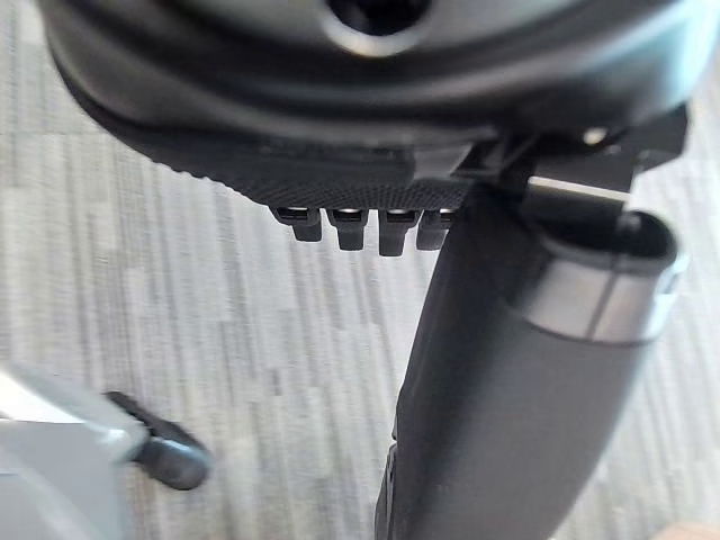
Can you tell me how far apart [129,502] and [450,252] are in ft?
2.13

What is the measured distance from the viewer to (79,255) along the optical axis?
0.51 m

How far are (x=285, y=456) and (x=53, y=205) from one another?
1.766ft

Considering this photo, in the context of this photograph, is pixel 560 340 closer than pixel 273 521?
Yes

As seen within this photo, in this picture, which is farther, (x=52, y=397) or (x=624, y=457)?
(x=624, y=457)

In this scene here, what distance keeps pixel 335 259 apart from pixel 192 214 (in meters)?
0.26

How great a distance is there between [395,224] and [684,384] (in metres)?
1.43

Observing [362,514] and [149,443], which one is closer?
[149,443]

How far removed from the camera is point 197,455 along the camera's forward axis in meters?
0.53

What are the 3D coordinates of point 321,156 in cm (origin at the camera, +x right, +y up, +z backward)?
(-0.9, 2.1, -5.5)

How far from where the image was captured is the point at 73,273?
0.51m

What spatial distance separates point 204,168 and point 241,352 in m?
0.57

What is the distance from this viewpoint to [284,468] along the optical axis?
57.7 cm

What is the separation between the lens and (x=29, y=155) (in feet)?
1.65

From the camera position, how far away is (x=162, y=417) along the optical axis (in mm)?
522

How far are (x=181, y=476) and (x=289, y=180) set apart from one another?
0.60 metres

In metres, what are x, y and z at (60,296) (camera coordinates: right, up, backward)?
(-0.463, -0.013, -0.493)

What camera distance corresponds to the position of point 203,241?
0.58 m

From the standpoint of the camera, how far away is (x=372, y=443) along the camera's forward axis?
0.64 meters

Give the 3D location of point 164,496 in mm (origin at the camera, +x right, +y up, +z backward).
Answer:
(-316, -315, -506)

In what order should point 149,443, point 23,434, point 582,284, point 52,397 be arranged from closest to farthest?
point 582,284 < point 23,434 < point 52,397 < point 149,443

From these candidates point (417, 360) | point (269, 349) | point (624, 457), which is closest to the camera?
point (417, 360)

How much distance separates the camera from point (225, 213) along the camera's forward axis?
0.60m
